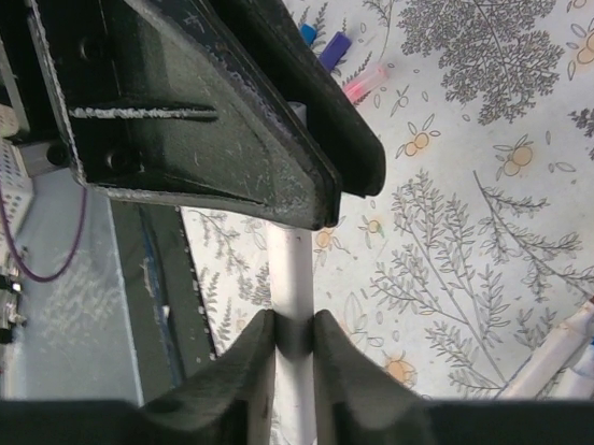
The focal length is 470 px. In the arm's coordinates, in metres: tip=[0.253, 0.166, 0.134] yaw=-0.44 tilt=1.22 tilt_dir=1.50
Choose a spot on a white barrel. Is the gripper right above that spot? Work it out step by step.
White barrel: pixel (292, 263)
Spot straight below the gripper: (471, 333)
Error right in the image ~ 0.014 m, ignoring height (the point only appears left of the landing spot because of the viewpoint)
Error up in the image ~ 0.014 m
Image right, in the arm's axes = (cos(yaw), sin(yaw)) = (cos(-0.44), sin(-0.44)) = (0.905, -0.426)
Image up, in the arm's axes = (-sin(yaw), cos(yaw)) = (0.426, 0.905)
Move = error right * image right + error up * image up = 0.014 * (0.905, -0.426) + 0.014 * (0.426, 0.905) = (0.019, 0.007) m
Goal = tip + move = (0.253, 0.166) + (0.019, 0.007) = (0.272, 0.173) m
Length of the move = sqrt(0.019**2 + 0.007**2) = 0.02025 m
Lined up (within 0.02 m)? 0.02025 >= 0.02, so no
